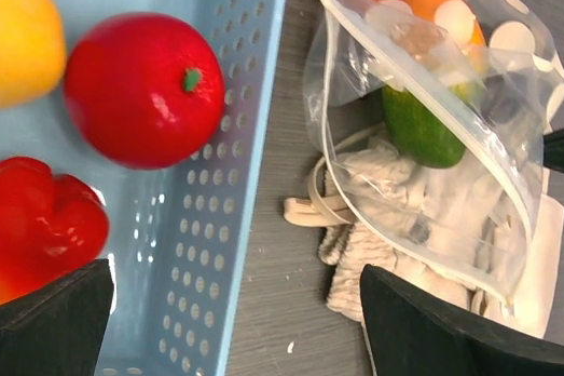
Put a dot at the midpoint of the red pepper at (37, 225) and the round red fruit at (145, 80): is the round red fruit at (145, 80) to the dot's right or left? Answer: right
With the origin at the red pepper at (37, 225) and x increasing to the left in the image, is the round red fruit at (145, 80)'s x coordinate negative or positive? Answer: negative
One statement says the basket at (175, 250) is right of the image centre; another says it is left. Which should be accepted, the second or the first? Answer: the second
